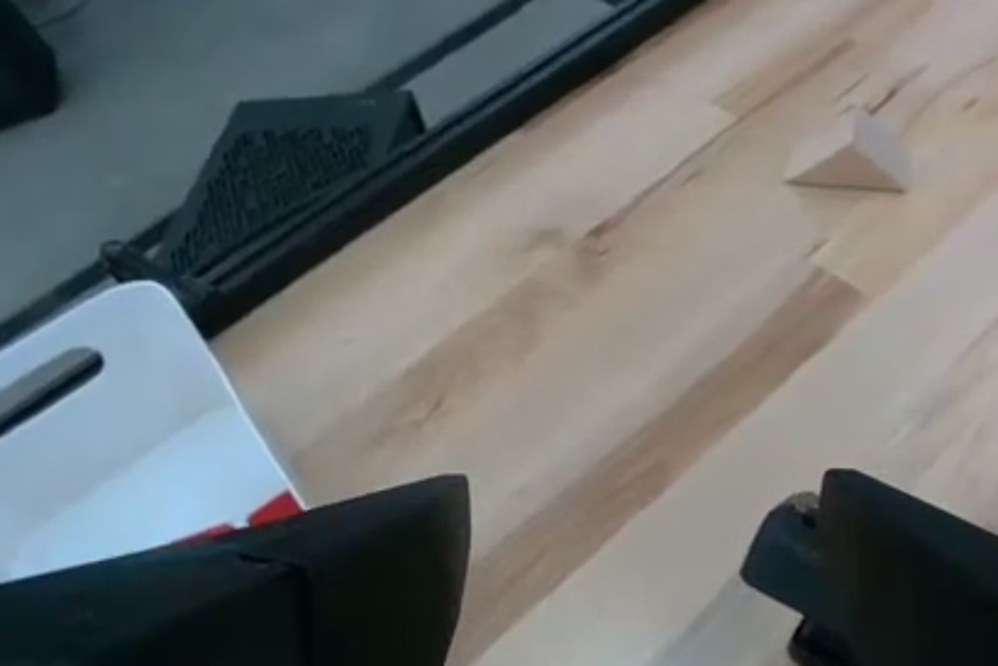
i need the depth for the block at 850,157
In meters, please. Roughly 0.380 m from the viewpoint.
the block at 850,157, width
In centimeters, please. Roughly 3.6 cm.
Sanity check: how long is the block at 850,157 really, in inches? Looks like 2.0 in.
